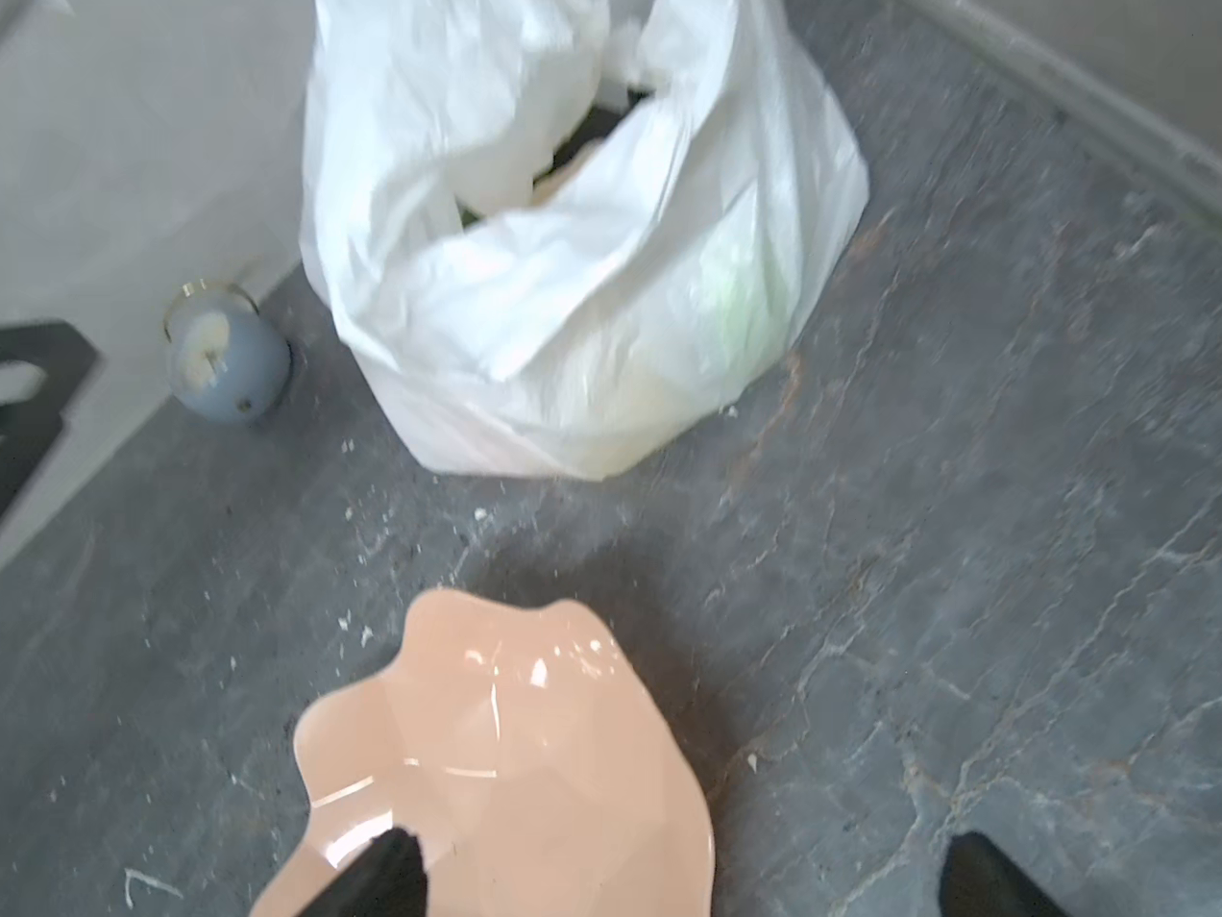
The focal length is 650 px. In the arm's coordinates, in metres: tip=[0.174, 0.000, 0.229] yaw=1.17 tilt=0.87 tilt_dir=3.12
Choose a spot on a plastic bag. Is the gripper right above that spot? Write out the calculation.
Plastic bag: pixel (562, 315)
Where the gripper would land: (880, 766)
Gap right in the picture ≈ -0.066 m
Gap up in the picture ≈ 0.135 m
Picture right, in the arm's axes = (cos(yaw), sin(yaw)) = (cos(1.17), sin(1.17)) = (0.390, 0.921)
Picture up, in the arm's axes = (-sin(yaw), cos(yaw)) = (-0.921, 0.390)
Move = gap right × picture right + gap up × picture up = -0.066 × (0.390, 0.921) + 0.135 × (-0.921, 0.390) = (-0.150, -0.008) m
Target = tip + move = (0.174, 0.000) + (-0.150, -0.008) = (0.024, -0.008) m
Length of the move = √((-0.150)² + (-0.008)²) = 0.150 m
Lined up (within 0.02 m)? 0.150 ≥ 0.02, so no
